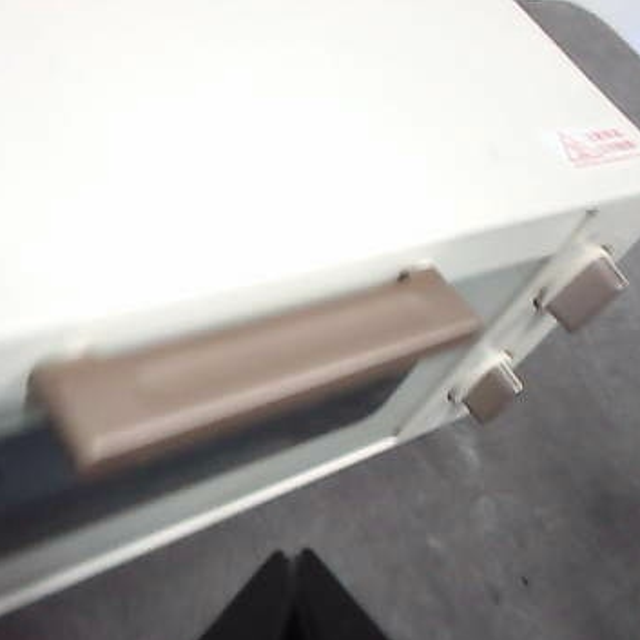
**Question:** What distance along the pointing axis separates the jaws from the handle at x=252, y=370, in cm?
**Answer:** 9 cm

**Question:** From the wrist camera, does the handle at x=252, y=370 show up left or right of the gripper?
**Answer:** Left

